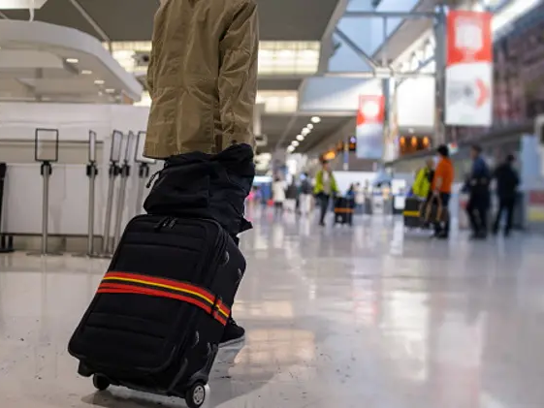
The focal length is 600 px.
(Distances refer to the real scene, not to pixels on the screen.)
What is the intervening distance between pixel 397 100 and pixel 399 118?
770 mm

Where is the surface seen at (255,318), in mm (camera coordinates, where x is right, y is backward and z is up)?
(-92, -3368, -638)

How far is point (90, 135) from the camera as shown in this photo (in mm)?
6619

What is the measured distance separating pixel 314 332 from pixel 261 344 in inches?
15.0

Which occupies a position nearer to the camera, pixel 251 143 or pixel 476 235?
pixel 251 143

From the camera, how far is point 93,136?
263 inches

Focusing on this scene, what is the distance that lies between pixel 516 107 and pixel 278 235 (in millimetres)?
10161

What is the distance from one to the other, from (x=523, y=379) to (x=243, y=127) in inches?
56.7

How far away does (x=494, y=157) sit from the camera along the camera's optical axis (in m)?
14.9

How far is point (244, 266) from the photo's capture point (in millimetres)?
2180

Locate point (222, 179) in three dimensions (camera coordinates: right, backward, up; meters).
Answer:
(-0.18, -2.15, 0.09)

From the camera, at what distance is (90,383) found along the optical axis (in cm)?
213

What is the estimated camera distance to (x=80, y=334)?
6.20 ft

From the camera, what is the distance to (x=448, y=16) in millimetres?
12628

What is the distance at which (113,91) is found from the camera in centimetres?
957

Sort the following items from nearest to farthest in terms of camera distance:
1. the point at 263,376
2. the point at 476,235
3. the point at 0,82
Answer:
the point at 263,376 → the point at 0,82 → the point at 476,235

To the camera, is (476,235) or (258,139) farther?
(258,139)

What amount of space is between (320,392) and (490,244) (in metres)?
8.90

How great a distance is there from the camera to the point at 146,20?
43.8ft

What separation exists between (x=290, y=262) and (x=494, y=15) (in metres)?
9.55

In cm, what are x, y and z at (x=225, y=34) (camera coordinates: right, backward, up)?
(-18, -233, 66)

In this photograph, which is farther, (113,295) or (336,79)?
(336,79)

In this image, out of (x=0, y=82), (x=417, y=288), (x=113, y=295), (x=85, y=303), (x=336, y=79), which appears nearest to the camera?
(x=113, y=295)
